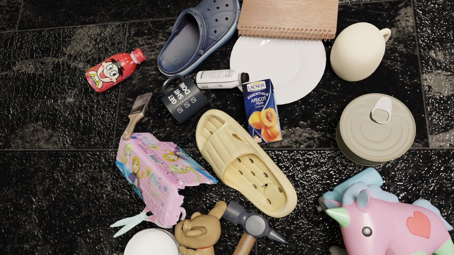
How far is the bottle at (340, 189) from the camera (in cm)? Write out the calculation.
Edges: (316, 208), (380, 175)
Actual size parallel to the image plane ≈ 13.6 cm
Size in the image = sqrt((380 - 316)^2 + (208 - 175)^2) = 72 px
Focal length ≈ 330 px
Depth = focal length * actual size / size in the image = 330 * 13.6 / 72 = 62.3 cm
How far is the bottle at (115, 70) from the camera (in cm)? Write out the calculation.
Edges: (89, 83), (143, 52)
Actual size parallel to the image plane ≈ 14.6 cm
Size in the image = sqrt((143 - 89)^2 + (83 - 52)^2) = 62 px
Depth = focal length * actual size / size in the image = 330 * 14.6 / 62 = 77.7 cm
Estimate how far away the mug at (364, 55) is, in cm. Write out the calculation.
Edges: (367, 23), (347, 81)
Actual size parallel to the image plane ≈ 12.3 cm
Size in the image = sqrt((367 - 347)^2 + (81 - 23)^2) = 61 px
Depth = focal length * actual size / size in the image = 330 * 12.3 / 61 = 66.5 cm
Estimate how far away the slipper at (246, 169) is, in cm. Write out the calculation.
Edges: (200, 117), (288, 214)
Actual size parallel to the image plane ≈ 25.5 cm
Size in the image = sqrt((288 - 200)^2 + (214 - 117)^2) = 131 px
Depth = focal length * actual size / size in the image = 330 * 25.5 / 131 = 64.2 cm
